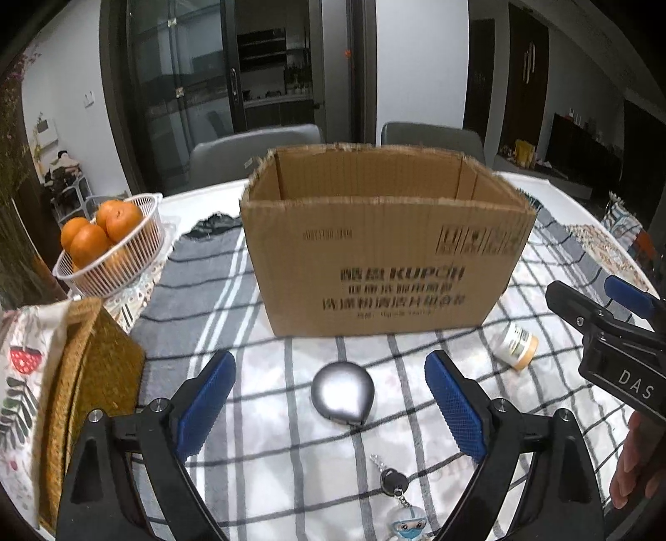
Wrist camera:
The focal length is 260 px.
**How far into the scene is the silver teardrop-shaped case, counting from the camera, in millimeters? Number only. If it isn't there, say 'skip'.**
191

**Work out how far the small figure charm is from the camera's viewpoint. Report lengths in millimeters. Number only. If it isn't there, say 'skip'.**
146

